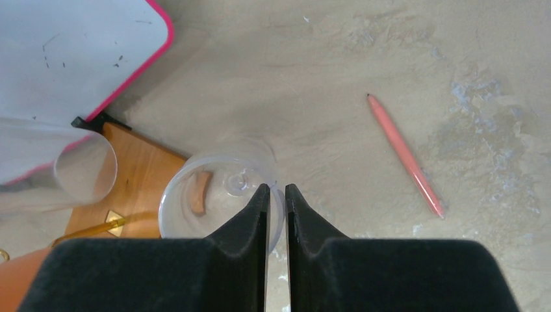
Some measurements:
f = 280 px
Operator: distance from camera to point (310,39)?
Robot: It's 0.303 metres away.
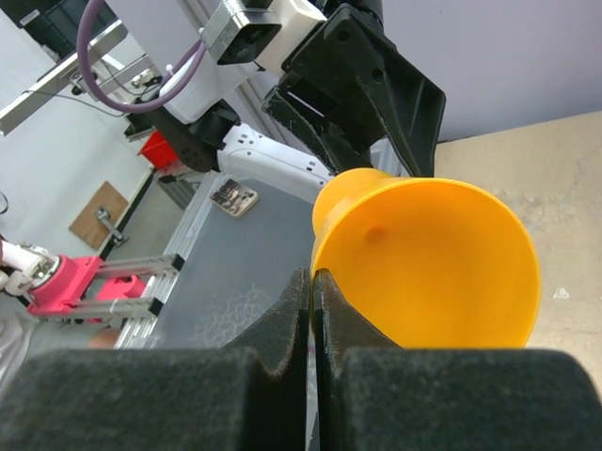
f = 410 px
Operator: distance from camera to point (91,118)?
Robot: It's 2.813 metres away.
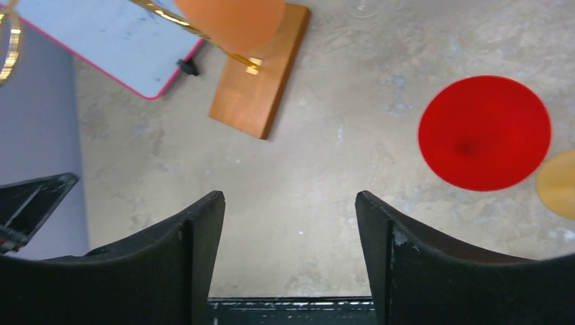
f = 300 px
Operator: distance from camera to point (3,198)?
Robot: It's 0.290 metres away.
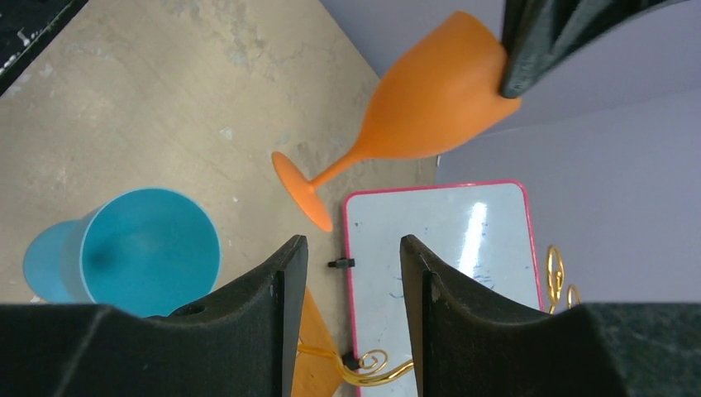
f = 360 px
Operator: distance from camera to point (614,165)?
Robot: It's 0.705 metres away.
